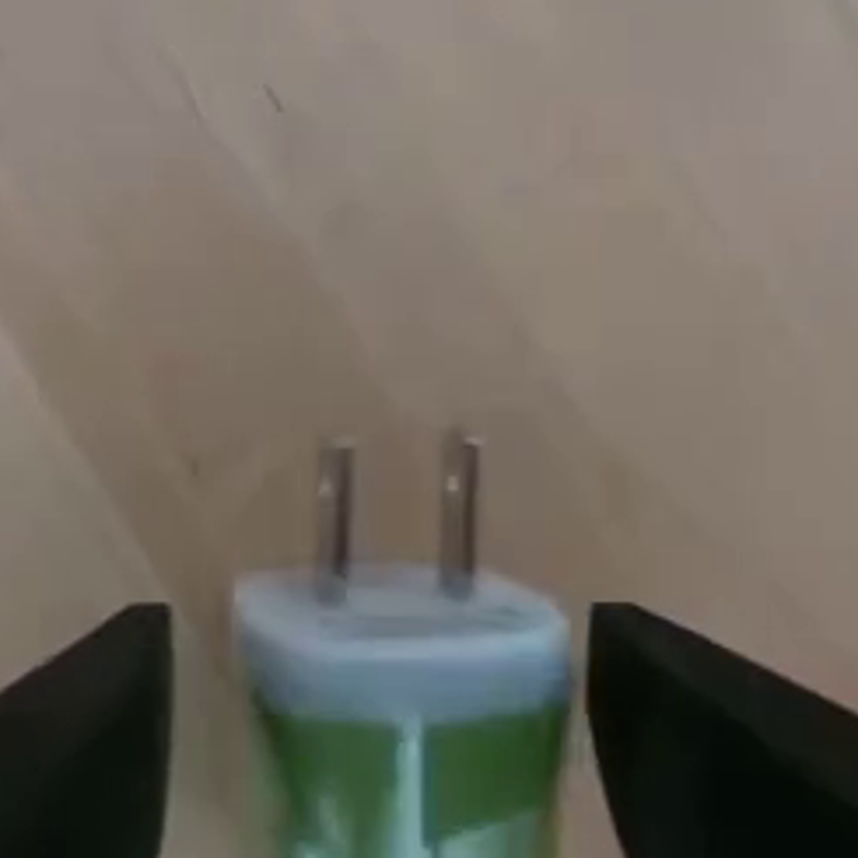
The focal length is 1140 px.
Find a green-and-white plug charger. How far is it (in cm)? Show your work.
Location: (407, 772)
Edge pixels: (266, 743), (568, 705)
Size in pixels = √((568 - 266)² + (743 - 705)²) = 304 px
Real size ≈ 2.8 cm
Depth = focal length × real size / size in pixels = 1140 × 2.8 / 304 = 10.5 cm
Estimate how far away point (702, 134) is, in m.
0.128
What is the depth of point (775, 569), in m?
0.134
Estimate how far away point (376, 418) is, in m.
0.127
